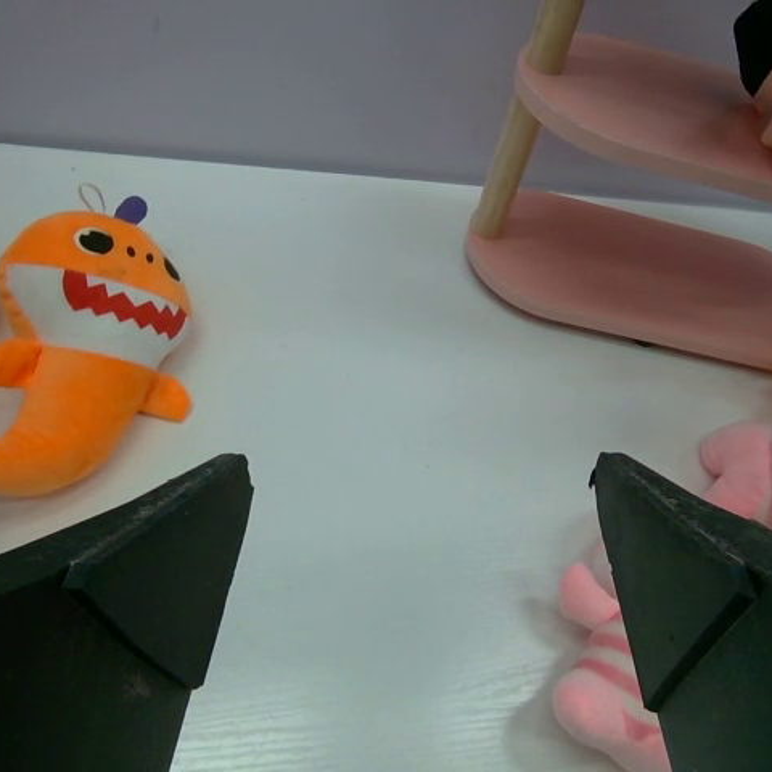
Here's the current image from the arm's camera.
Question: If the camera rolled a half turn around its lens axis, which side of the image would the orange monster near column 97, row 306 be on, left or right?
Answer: Right.

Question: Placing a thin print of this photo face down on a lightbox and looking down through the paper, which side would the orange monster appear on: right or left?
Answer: Right.

